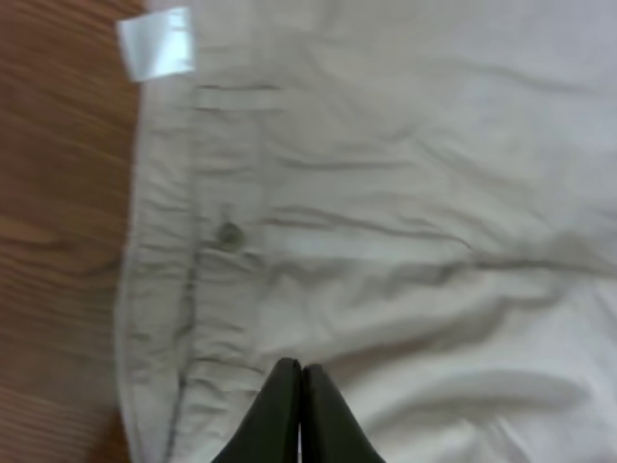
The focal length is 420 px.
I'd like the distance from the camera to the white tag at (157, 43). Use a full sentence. From the lens, the white tag at (157, 43) is about 10.1 inches away.
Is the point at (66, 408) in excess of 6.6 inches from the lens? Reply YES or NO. YES
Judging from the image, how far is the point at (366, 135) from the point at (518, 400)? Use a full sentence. The point at (366, 135) and the point at (518, 400) sit about 9.5 inches from each other.
